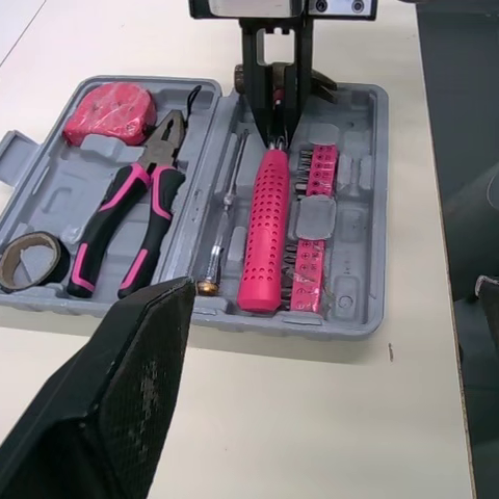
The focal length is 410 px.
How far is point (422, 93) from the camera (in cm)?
33.5
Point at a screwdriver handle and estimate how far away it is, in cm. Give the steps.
Pixel: (129, 184)
Opposite edges: (71, 295), (139, 165)
Span in pixels = √((139 - 71)² + (295 - 165)²) = 147 px
True span ≈ 9.5 cm
Depth = focal length × true span / span in pixels = 410 × 9.5 / 147 = 26.5 cm
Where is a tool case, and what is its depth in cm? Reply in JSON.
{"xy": [57, 179], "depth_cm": 29.4}
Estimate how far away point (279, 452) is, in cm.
20.5
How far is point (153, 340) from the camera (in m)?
0.073
